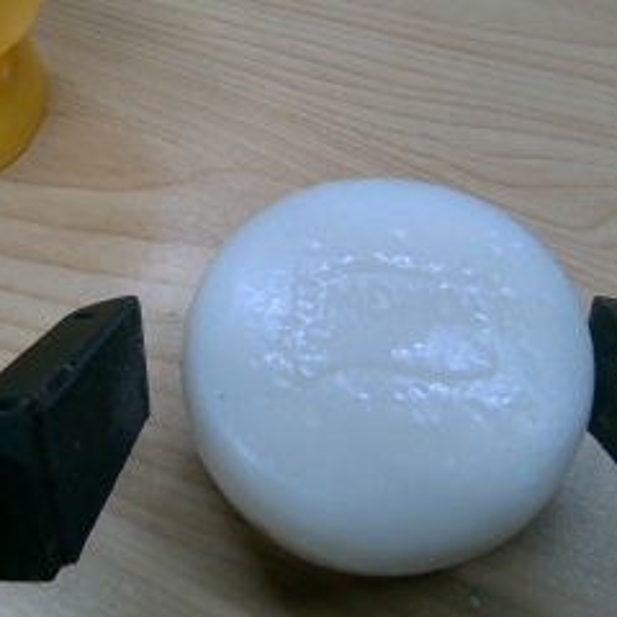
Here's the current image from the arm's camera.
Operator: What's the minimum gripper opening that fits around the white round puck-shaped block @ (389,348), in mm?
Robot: 59 mm
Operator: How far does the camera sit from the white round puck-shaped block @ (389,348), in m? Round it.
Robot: 0.07 m
